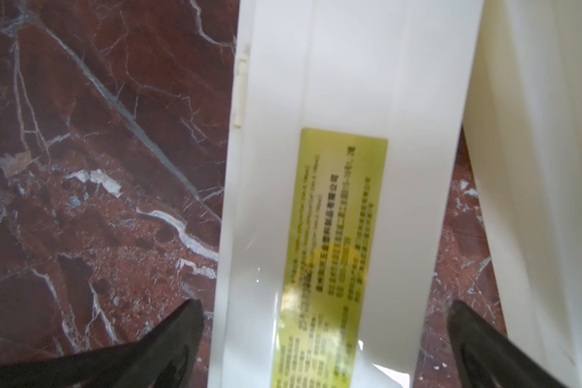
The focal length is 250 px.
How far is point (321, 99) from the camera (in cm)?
8.6
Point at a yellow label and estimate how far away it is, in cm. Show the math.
Location: (341, 160)
Edge pixels: (287, 257), (367, 268)
Size in pixels = sqrt((367 - 287)^2 + (268 - 257)^2) = 81 px
Physical size: about 3.0 cm
Distance = focal length * physical size / size in pixels = 250 * 3.0 / 81 = 9.3 cm
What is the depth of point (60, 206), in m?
0.221
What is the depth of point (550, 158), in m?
0.089
